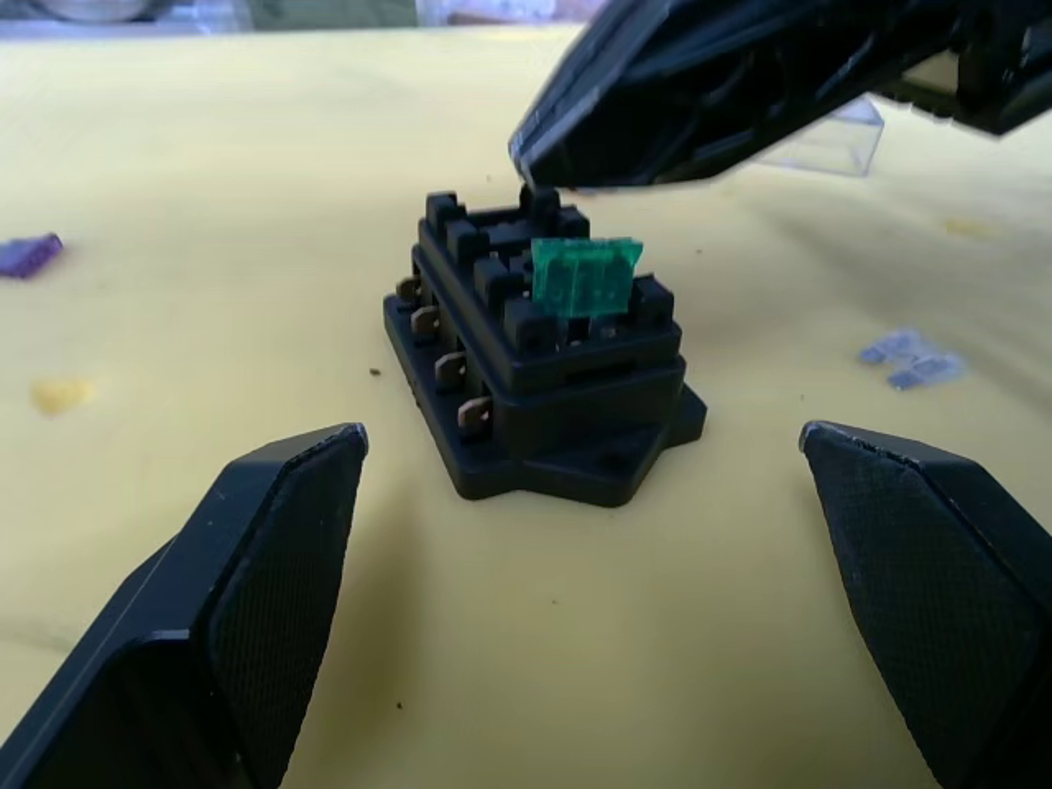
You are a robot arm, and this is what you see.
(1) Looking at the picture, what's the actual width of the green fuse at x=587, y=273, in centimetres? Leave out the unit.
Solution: 1.8
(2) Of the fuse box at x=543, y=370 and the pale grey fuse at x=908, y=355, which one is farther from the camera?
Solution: pale grey fuse
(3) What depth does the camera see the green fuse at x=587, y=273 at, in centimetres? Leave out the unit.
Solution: 10.7
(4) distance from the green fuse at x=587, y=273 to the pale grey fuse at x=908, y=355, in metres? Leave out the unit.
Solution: 0.103
